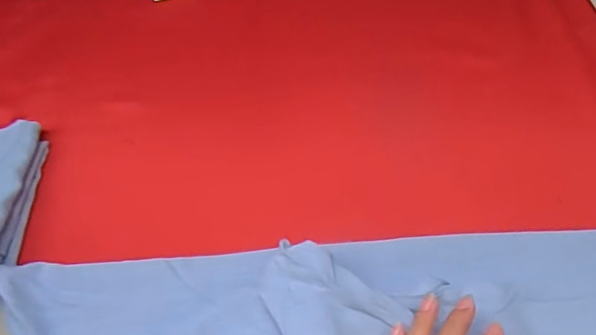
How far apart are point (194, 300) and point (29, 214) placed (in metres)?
0.186

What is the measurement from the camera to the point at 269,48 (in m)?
0.591

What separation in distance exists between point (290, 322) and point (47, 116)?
1.124ft

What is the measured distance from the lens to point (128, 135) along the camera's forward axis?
529mm

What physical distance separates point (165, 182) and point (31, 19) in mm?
273

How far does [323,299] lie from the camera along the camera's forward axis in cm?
36.4

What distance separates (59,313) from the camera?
16.20 inches

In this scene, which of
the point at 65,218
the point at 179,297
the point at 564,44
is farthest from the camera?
the point at 564,44

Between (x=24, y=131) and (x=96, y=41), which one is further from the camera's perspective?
(x=96, y=41)

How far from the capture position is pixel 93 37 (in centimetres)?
59.5

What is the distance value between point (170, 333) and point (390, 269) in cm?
17.4

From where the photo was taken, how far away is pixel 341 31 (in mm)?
596

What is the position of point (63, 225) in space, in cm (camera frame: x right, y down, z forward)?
(-21.3, 5.3, 47.2)

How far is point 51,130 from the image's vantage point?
0.521 meters

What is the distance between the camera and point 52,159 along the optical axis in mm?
503

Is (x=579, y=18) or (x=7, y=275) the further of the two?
(x=579, y=18)

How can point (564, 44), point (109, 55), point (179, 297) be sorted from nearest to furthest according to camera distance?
point (179, 297) → point (564, 44) → point (109, 55)

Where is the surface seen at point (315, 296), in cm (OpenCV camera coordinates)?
(1.2, 9.2, 36.5)

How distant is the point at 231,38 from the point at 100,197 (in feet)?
0.762

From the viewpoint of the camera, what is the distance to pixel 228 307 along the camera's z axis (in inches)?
15.67

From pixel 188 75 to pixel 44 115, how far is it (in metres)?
0.152

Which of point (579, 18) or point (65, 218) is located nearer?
point (65, 218)

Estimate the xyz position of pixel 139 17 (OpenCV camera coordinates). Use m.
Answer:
(-0.185, -0.175, 0.610)
